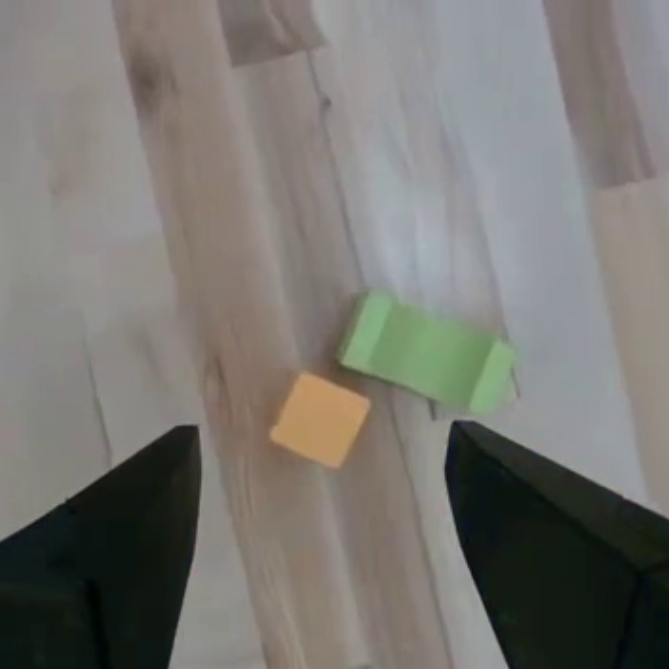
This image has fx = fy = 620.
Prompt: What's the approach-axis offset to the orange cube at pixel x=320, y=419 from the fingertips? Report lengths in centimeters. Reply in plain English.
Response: The forward distance from the fingertips along the tool axis to the orange cube at pixel x=320, y=419 is 11.1 cm.

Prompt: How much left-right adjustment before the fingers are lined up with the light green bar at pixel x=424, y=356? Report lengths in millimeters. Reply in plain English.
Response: I need to move sideways to line up with the light green bar at pixel x=424, y=356, and the move is 52 mm right.

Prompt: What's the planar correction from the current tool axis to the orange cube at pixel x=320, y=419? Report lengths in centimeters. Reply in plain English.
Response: The alignment correction needed for the orange cube at pixel x=320, y=419 in the gripper's own frame is 0.9 cm right and 5.1 cm down.

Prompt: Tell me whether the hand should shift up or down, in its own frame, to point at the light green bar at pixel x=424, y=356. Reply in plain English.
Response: In gripper coordinates, the vertical direction toward the light green bar at pixel x=424, y=356 is down.

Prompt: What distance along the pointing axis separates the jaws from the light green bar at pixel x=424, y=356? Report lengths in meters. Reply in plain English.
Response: The gripper's remaining advance to be level with the light green bar at pixel x=424, y=356 is 0.134 m.

